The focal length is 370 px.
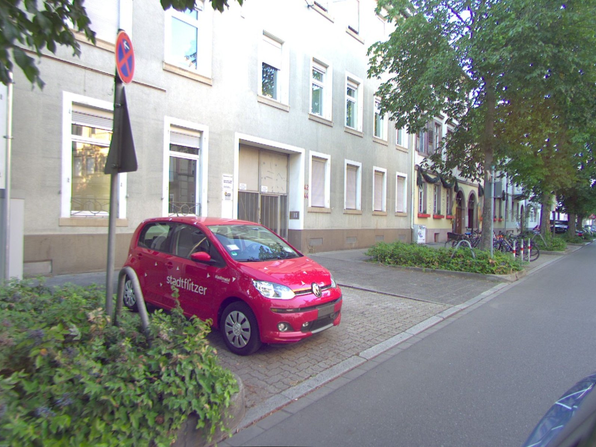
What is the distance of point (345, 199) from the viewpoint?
52.7 ft

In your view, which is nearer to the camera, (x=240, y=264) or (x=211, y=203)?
(x=240, y=264)

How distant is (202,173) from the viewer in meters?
10.5

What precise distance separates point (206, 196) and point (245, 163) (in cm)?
247

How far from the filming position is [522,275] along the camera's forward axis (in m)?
10.9

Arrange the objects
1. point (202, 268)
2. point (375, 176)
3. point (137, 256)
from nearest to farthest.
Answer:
point (202, 268)
point (137, 256)
point (375, 176)

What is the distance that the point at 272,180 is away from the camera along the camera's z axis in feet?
44.3

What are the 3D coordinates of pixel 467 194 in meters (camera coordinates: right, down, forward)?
(12.99, -2.15, 29.47)

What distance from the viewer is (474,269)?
10539mm

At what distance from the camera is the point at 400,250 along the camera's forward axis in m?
12.1

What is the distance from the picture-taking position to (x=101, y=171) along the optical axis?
27.7ft

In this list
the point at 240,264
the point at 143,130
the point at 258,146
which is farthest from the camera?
the point at 258,146

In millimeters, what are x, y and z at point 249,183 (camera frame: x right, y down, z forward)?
(-1674, -1339, 12651)

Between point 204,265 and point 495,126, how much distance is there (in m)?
11.0

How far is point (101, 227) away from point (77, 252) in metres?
0.76

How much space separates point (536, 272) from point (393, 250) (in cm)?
435

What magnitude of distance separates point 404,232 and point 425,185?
170 inches

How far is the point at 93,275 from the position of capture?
7701 mm

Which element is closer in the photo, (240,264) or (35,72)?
(35,72)

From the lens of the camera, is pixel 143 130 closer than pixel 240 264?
No

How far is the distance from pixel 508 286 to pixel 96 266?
9.60 metres

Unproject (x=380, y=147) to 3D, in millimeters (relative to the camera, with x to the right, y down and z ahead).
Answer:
(4022, -3592, 18461)

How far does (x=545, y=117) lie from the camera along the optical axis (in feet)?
43.6
